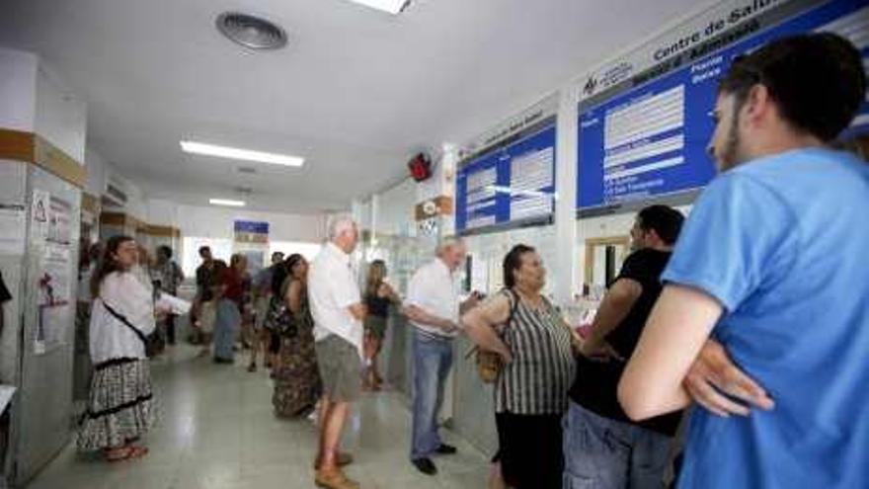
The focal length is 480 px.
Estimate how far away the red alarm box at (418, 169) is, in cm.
472.7
